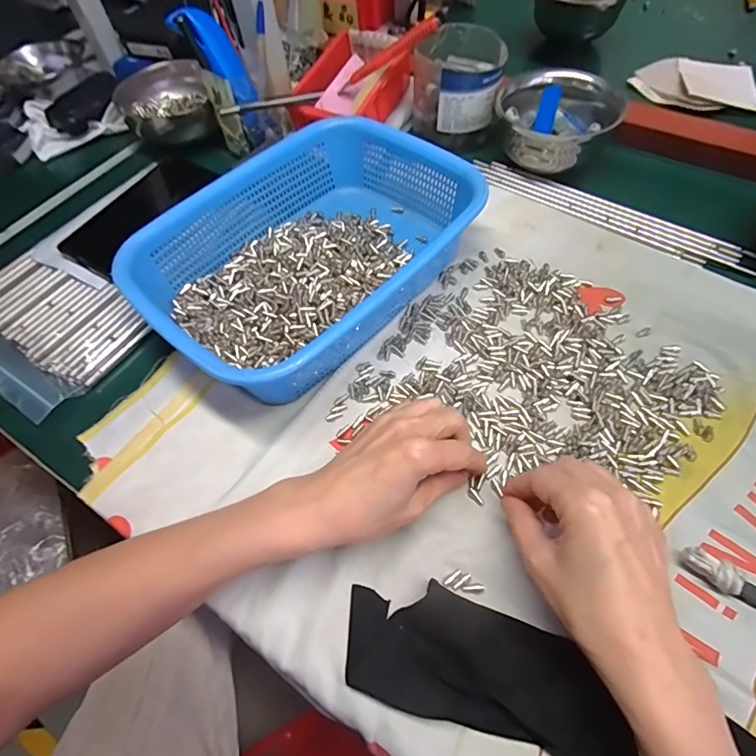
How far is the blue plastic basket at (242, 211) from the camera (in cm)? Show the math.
Opposite edges: (184, 357), (426, 141)
True size ≈ 29.4 cm
Size in the image = √((426 − 184)² + (357 − 141)²) = 324 px
Focal length ≈ 450 px
Distance from the camera = focal length × true size ÷ size in the image = 450 × 29.4 ÷ 324 = 40.8 cm
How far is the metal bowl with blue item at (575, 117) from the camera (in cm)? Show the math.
Opposite edges: (494, 108), (626, 108)
True size ≈ 14.0 cm
Size in the image = 626 − 494 = 132 px
Distance from the camera = focal length × true size ÷ size in the image = 450 × 14.0 ÷ 132 = 47.7 cm
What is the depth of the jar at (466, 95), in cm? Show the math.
Opposite edges: (462, 22), (462, 151)
True size ≈ 14.9 cm
Size in the image = 151 − 22 = 129 px
Distance from the camera = focal length × true size ÷ size in the image = 450 × 14.9 ÷ 129 = 52.0 cm
